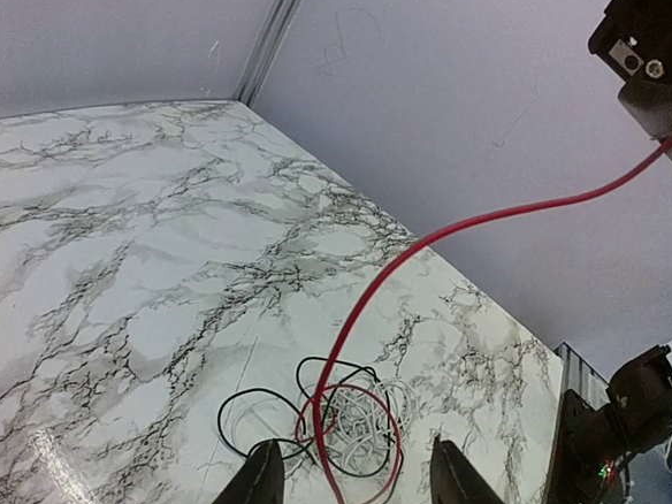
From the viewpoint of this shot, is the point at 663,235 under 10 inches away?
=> no
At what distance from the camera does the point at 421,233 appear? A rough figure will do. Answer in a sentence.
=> As far as I can tell, the point at 421,233 is 24 inches from the camera.
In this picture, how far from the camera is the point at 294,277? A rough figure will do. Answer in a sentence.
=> In camera coordinates, the point at 294,277 has a depth of 15 inches.
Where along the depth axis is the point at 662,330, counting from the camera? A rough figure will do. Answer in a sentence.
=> The z-distance from the camera to the point at 662,330 is 17 inches.
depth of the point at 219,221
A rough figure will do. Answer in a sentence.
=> From the viewpoint of this photo, the point at 219,221 is 15 inches away.
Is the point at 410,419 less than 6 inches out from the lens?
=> no
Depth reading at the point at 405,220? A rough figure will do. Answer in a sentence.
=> In this image, the depth of the point at 405,220 is roughly 24 inches.
